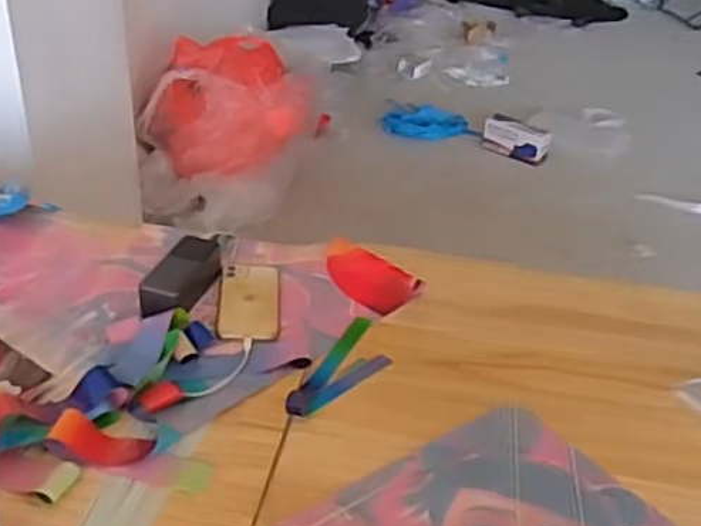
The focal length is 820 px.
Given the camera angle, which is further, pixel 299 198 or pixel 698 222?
pixel 299 198

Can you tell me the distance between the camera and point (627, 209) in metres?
2.256

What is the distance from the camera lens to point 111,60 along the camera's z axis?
164.5cm

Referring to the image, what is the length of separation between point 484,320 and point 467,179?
1.458m

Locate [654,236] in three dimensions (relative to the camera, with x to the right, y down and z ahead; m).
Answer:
(0.782, -0.067, 2.093)

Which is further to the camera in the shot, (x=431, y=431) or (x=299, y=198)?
(x=299, y=198)

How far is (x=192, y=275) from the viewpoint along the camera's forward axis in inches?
39.26

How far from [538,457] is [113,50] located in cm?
121.3

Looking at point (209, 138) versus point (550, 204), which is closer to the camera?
point (209, 138)

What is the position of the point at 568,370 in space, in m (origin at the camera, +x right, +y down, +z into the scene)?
(0.257, 0.127, 0.965)

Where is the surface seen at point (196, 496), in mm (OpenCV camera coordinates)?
(-145, 221, 777)

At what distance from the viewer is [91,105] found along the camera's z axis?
1612 millimetres

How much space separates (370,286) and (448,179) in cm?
143.0

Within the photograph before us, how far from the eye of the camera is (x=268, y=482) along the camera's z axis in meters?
0.802

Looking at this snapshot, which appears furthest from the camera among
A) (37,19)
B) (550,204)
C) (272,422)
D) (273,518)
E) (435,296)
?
(550,204)

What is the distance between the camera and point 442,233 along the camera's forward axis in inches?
91.48

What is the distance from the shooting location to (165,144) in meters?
2.092

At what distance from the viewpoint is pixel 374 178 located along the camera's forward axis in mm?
2483

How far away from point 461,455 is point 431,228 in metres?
1.520

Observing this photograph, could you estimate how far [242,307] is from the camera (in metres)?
1.013

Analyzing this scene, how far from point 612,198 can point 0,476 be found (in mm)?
1922

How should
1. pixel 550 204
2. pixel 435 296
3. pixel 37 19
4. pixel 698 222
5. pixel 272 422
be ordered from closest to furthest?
pixel 272 422 → pixel 435 296 → pixel 37 19 → pixel 698 222 → pixel 550 204

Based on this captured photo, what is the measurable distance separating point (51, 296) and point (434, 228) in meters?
1.469
